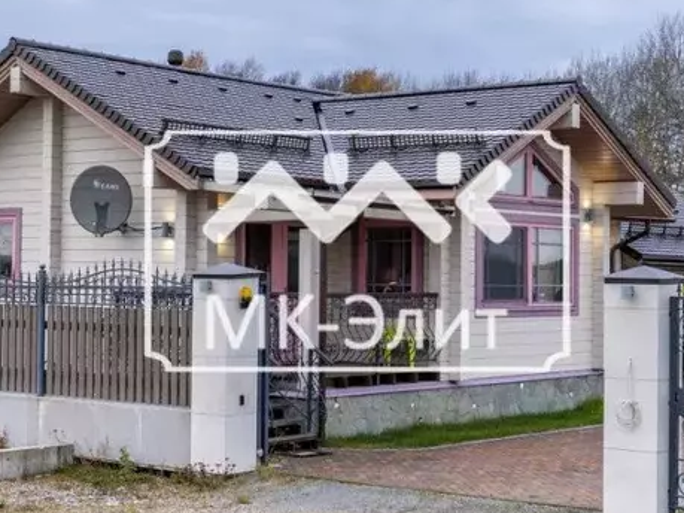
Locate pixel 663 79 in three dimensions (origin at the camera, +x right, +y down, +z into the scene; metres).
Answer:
(10.49, -5.75, 41.73)

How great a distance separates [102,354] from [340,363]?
177 inches

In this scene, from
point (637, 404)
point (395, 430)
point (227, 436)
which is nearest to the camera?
point (637, 404)

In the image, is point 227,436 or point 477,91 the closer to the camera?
point 227,436

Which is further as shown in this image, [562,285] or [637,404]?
[562,285]

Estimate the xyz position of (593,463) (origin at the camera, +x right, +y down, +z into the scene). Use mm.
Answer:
(2859, 2343, 14565)

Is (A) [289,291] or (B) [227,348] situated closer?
(B) [227,348]

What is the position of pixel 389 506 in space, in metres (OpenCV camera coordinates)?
(0.43, 2.23, 11.47)

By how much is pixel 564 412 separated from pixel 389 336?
4.05 m

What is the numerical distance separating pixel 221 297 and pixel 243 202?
4.68 m

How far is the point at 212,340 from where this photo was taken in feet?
41.9

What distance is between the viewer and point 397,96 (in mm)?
21853

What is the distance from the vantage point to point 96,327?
13738 mm

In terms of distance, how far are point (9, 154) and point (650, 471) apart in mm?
12427

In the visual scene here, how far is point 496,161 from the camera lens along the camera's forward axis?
18.5m

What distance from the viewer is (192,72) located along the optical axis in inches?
837

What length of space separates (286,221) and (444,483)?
6.26m

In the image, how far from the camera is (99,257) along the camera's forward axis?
18.2m

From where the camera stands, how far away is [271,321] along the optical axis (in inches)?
550

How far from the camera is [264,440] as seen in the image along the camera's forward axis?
13433mm

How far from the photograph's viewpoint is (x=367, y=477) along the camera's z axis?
13001 mm

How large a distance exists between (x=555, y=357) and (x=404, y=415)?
15.4ft

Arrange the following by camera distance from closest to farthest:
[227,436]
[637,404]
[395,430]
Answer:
[637,404] → [227,436] → [395,430]
